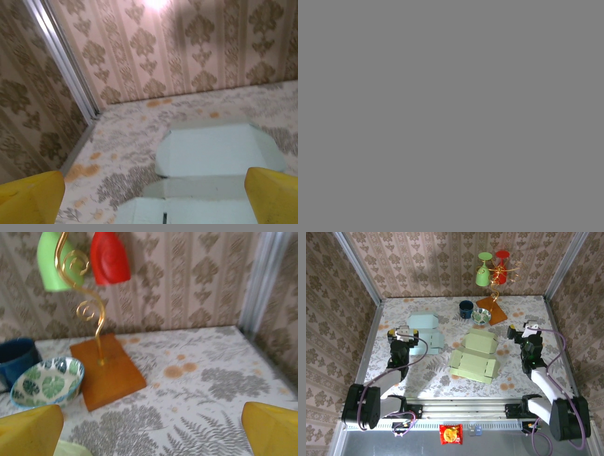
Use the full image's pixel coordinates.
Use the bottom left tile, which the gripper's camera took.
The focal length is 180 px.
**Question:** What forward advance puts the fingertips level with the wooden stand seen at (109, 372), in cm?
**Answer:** About 25.6 cm.

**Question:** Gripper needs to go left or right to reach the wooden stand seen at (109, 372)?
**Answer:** Left.

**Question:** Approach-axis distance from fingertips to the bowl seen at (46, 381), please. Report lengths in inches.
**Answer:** About 9.2 in.

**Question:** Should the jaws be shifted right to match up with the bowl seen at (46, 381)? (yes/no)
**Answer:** No.

